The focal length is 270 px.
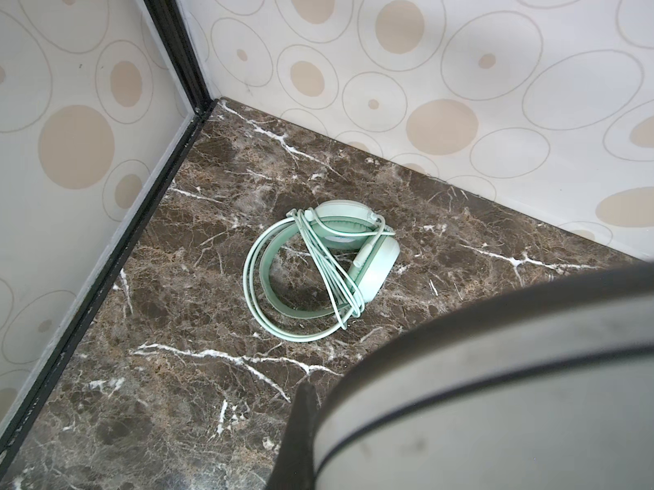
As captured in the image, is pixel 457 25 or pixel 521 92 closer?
pixel 457 25

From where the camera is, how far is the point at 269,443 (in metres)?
0.373

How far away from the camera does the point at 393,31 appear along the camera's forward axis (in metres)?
0.336

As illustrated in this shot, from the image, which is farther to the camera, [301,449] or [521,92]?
[521,92]

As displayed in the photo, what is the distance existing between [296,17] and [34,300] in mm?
499

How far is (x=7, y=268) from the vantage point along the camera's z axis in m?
0.321

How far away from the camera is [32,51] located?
27.7 centimetres

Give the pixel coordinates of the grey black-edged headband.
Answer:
[528,403]

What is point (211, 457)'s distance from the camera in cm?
36.2

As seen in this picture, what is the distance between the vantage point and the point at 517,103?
36.2 centimetres

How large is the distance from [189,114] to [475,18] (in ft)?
1.592

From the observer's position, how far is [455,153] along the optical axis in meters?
0.466

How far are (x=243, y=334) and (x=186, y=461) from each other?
0.162 metres

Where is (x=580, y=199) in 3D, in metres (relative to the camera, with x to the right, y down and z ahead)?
(0.417, -0.071, 0.460)

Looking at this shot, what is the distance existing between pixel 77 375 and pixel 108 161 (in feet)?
0.944

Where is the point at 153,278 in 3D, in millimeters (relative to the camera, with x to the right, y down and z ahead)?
(-266, 48, 416)

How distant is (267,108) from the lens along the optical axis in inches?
20.40

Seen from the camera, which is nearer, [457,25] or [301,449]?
[301,449]
